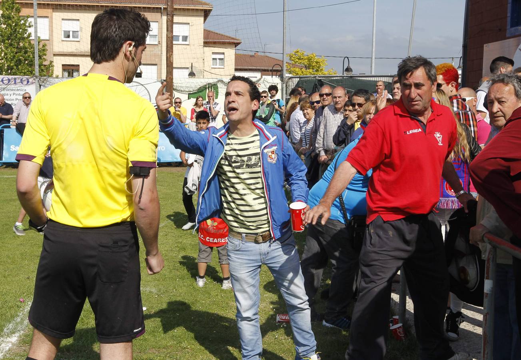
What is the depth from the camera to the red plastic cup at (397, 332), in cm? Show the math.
Edges: (395, 324), (400, 340)
Real size across the view ≈ 14.7 cm
Size in pixels = √((400 − 395)² + (340 − 324)²) = 17 px
Focal length ≈ 530 px
Distance from the camera = focal length × real size / size in pixels = 530 × 14.7 / 17 = 458.3 cm
